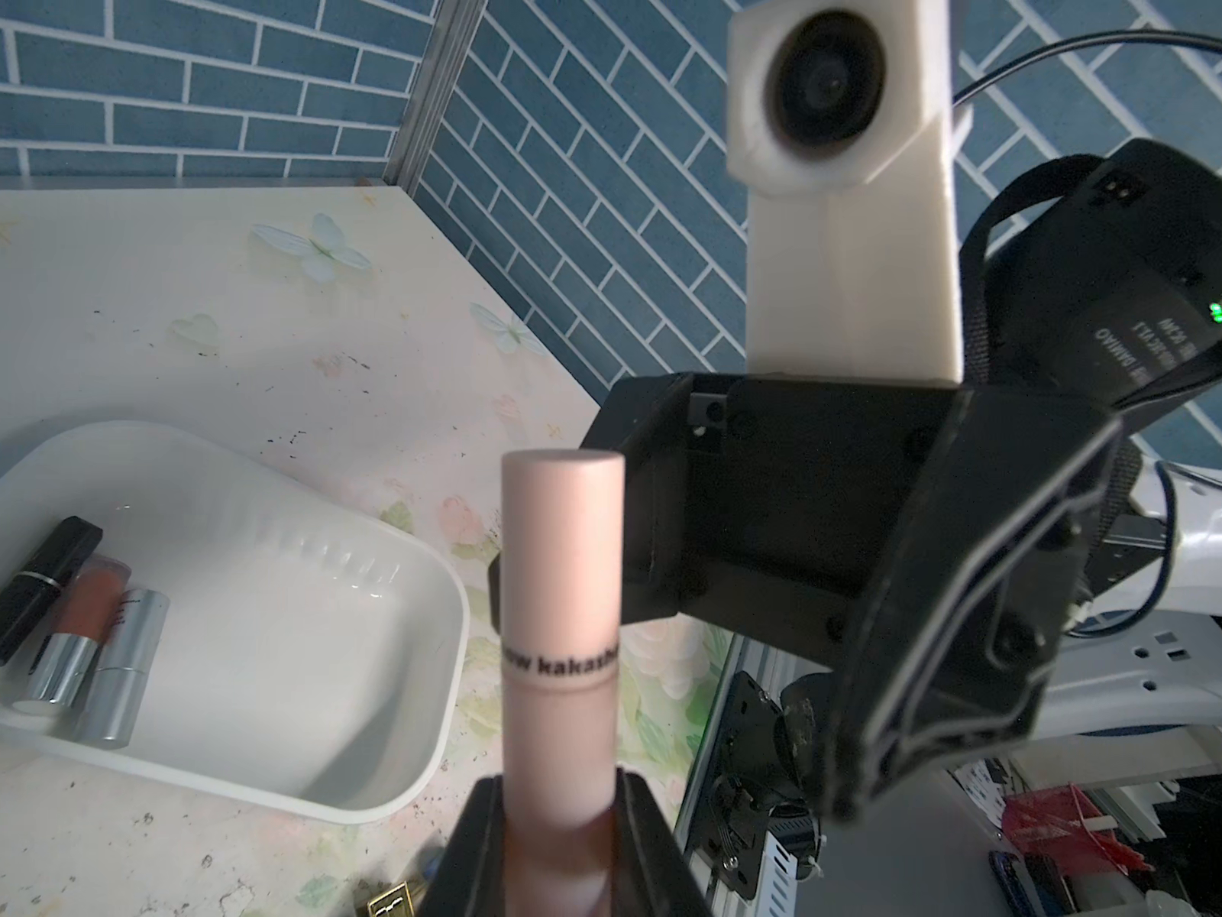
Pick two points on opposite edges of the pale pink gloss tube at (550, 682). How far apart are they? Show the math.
Physical size ~ 1.7 cm
Edges: (501, 682), (618, 684)
Apparent size = sqrt((618 - 501)**2 + (684 - 682)**2) = 117 px
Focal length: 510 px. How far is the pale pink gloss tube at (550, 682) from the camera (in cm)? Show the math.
Distance = focal length * physical size / apparent size = 510 * 1.7 / 117 = 7.4 cm
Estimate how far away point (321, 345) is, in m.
0.485
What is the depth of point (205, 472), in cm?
32.3
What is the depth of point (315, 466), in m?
0.415
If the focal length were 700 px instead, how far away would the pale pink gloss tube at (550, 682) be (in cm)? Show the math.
Distance = focal length * physical size / apparent size = 700 * 1.7 / 117 = 10.2 cm
